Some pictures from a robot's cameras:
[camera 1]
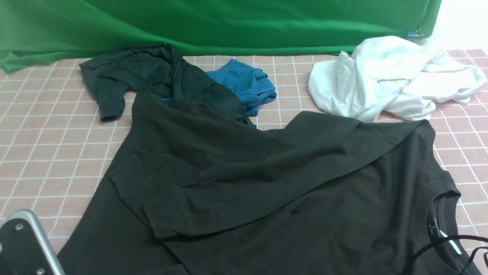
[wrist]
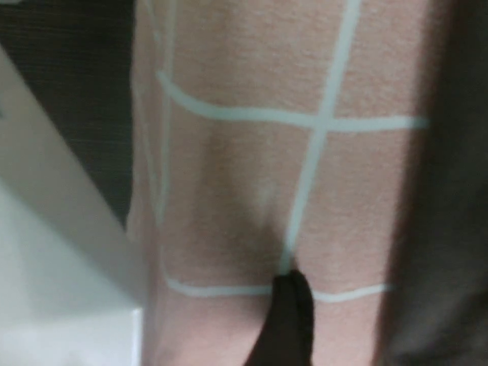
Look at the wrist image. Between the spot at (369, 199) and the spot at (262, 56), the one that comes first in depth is the spot at (262, 56).
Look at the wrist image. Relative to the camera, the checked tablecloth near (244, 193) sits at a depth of 94 millimeters.
